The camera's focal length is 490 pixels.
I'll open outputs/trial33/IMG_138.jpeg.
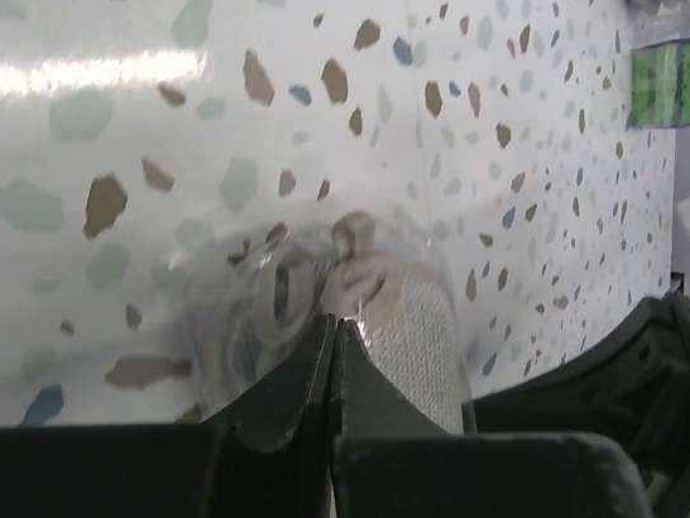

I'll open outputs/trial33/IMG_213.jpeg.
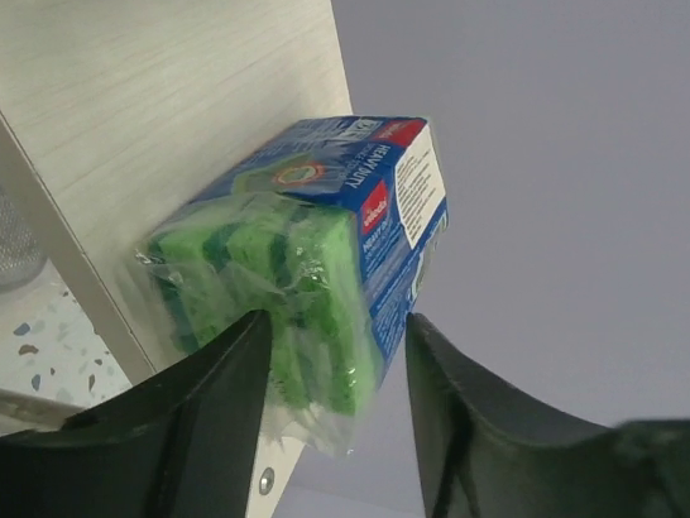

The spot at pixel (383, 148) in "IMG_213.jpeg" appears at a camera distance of 177 millimeters.
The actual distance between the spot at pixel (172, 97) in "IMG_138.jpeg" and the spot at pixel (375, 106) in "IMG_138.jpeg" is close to 100 millimeters.
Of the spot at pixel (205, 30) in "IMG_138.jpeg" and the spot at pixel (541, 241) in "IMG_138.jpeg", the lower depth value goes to the spot at pixel (205, 30) in "IMG_138.jpeg".
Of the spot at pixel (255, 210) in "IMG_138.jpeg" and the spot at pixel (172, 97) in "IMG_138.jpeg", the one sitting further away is the spot at pixel (255, 210) in "IMG_138.jpeg".
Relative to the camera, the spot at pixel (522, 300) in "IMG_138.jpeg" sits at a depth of 363 millimeters.
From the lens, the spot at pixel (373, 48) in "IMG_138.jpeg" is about 228 millimeters away.
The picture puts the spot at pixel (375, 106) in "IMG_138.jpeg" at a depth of 234 millimeters.
